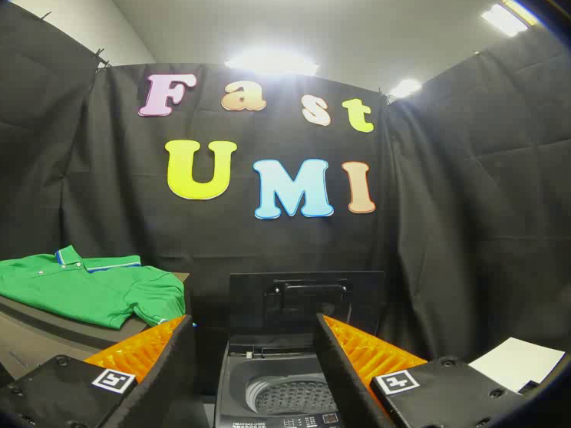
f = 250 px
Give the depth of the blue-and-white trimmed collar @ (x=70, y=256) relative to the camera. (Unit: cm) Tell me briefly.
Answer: The blue-and-white trimmed collar @ (x=70, y=256) sits about 34.1 centimeters away.
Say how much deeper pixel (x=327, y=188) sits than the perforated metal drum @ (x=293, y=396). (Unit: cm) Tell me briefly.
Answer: The gap is 69.9 centimeters.
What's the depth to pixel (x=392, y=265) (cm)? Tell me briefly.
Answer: Roughly 112.5 centimeters.
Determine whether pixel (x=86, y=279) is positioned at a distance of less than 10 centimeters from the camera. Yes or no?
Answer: No.
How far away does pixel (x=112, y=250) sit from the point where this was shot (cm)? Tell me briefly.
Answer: Approximately 82.4 centimeters.
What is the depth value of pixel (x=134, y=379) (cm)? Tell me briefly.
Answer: It's 5.6 centimeters away.
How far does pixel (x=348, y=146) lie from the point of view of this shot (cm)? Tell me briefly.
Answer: Roughly 120.3 centimeters.
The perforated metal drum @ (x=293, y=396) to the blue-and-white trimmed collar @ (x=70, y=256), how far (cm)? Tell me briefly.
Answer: Somewhere around 62.6 centimeters.
